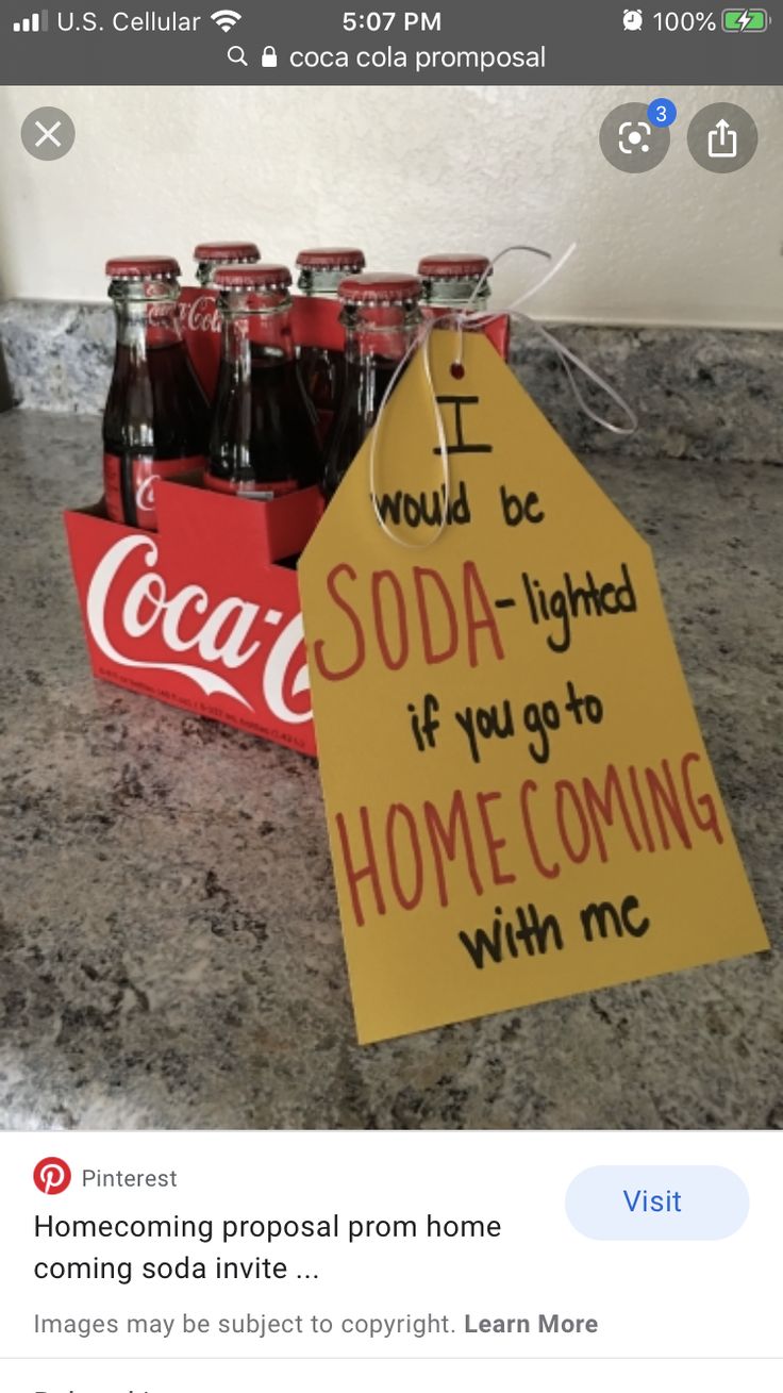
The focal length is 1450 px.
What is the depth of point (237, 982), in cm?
43.2
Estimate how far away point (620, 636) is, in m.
0.457
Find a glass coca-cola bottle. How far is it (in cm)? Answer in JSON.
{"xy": [148, 391], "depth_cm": 56.7}
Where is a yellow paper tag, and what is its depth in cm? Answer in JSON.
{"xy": [506, 720], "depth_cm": 44.5}
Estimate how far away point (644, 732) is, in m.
0.454
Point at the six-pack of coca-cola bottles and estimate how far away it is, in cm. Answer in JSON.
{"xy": [260, 370], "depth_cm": 53.1}
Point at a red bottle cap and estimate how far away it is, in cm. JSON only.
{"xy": [379, 288], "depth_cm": 46.4}
